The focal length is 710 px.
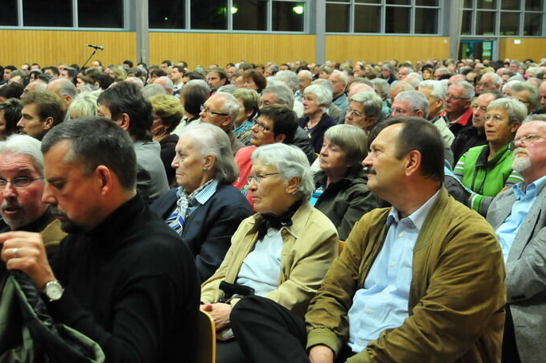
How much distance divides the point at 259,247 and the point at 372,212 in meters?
0.62

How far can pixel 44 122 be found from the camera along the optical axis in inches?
183

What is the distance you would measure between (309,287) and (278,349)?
1.53ft

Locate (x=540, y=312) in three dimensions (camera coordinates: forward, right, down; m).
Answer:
(2.86, 1.05, 0.51)

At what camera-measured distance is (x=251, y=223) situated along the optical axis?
10.1 feet

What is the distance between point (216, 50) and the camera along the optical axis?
17872 millimetres

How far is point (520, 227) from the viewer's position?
3091 millimetres

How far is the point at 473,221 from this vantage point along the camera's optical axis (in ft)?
7.45

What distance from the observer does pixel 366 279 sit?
254 cm

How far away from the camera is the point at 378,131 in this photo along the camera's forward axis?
2661mm

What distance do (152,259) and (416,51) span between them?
21178 mm

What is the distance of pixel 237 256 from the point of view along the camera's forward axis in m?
3.04

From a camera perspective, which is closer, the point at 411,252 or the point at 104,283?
the point at 104,283

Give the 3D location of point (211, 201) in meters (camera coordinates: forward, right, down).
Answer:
(3.31, -0.29, 0.09)

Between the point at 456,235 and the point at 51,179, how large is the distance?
4.08 feet

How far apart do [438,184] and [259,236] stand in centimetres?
89

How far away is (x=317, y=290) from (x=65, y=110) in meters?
3.16

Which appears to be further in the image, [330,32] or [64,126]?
[330,32]

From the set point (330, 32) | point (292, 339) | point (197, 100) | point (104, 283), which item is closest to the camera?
point (104, 283)

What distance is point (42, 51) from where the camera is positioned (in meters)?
15.2

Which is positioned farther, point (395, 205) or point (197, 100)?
point (197, 100)

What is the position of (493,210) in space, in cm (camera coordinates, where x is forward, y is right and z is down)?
(343, 104, 14)

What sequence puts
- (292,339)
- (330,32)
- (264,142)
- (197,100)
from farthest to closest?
(330,32)
(197,100)
(264,142)
(292,339)
